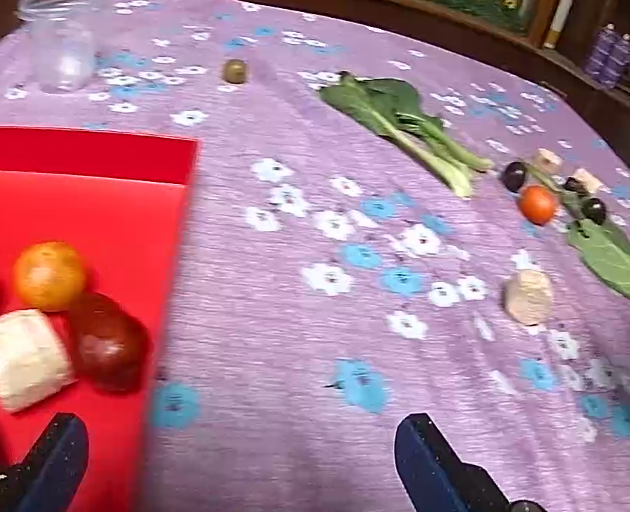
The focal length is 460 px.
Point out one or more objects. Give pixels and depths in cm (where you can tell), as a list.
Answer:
- red tray (125, 150): 25.2 cm
- small brownish fruit (235, 71): 39.9 cm
- clear plastic jar (62, 42)

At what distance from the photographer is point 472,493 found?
79 mm

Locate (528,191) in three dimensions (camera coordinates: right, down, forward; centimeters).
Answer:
(18.2, -5.7, 35.6)

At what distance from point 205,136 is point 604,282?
0.342 meters

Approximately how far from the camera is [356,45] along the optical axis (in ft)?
1.925

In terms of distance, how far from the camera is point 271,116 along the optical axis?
36.6cm

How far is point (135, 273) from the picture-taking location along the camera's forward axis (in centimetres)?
21.4

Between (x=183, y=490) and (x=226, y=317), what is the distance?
8.6 centimetres

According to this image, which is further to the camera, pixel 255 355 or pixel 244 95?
pixel 244 95

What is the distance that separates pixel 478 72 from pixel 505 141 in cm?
25.2

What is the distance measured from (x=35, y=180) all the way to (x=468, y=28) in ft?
4.623

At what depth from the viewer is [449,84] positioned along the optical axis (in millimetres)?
572

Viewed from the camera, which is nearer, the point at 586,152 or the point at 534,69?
the point at 586,152

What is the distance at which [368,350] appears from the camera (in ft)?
0.716

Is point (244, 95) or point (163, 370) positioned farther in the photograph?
point (244, 95)

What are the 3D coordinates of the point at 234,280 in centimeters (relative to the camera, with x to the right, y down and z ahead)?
(-4.1, 1.2, 22.9)

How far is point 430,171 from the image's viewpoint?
359mm

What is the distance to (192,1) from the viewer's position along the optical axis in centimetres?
58.4
